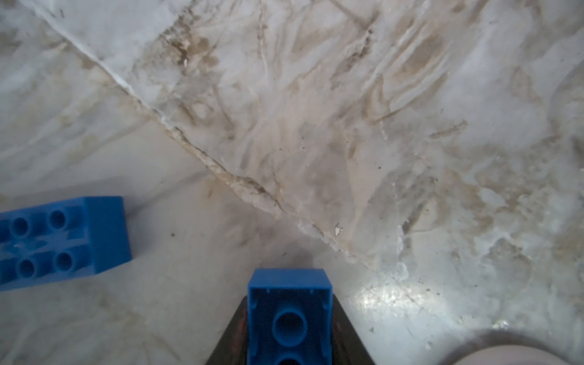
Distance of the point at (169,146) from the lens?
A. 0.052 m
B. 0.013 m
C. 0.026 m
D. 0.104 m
D

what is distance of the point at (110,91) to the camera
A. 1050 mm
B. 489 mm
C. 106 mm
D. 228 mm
C

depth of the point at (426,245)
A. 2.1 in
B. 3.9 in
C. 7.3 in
B

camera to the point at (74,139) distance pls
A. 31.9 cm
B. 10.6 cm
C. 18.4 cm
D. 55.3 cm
B

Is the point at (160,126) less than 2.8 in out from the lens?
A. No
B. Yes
A

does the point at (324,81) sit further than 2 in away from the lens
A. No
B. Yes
B

